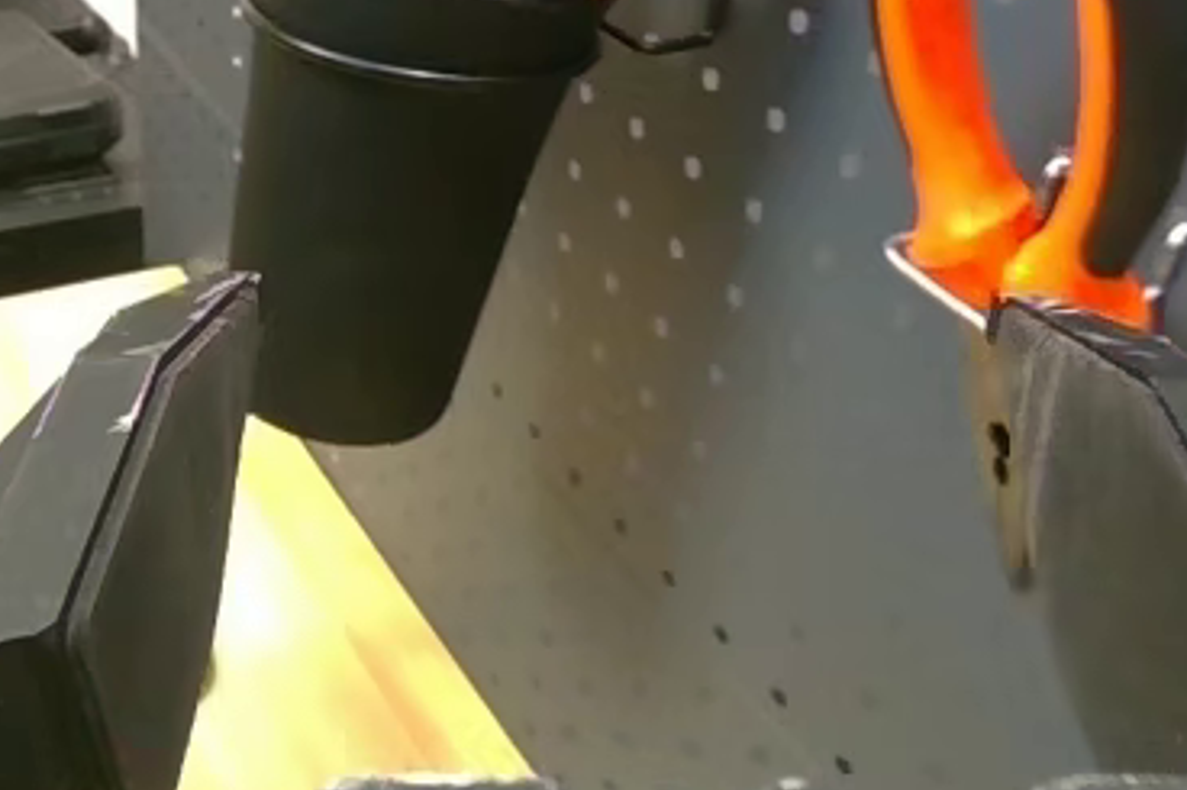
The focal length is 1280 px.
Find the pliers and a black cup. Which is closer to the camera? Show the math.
Pliers: pixel (985, 243), depth ~ 21.5 cm
Black cup: pixel (404, 95), depth ~ 26.5 cm
Comparison: 21.5 < 26.5
Answer: pliers
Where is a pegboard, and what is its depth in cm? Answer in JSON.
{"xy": [691, 530], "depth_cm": 35.9}
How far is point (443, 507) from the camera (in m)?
0.495
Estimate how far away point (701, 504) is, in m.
0.352
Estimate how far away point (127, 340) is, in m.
0.105
